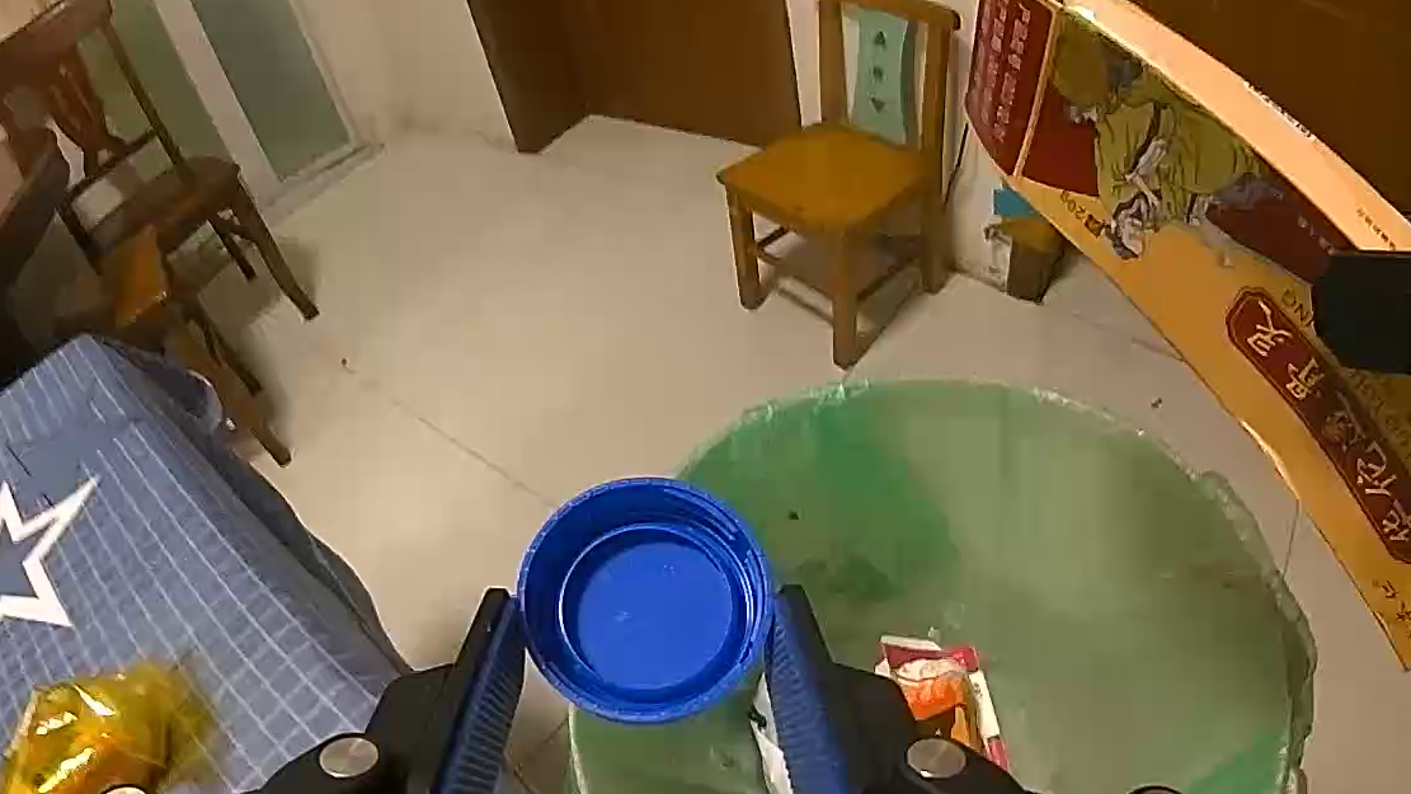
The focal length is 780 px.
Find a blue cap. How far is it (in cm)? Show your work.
Position in the image: (645, 600)
Edge pixels: (610, 482), (680, 718)
Apparent span = √((680 - 610)² + (718 - 482)²) = 246 px
True span ≈ 3.8 cm
Depth = focal length · true span / apparent span = 780 · 3.8 / 246 = 12.0 cm
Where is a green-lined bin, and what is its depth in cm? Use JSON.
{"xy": [1217, 562], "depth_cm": 21.0}
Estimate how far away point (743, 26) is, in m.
1.429
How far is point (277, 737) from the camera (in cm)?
22.7
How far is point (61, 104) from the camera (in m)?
1.305
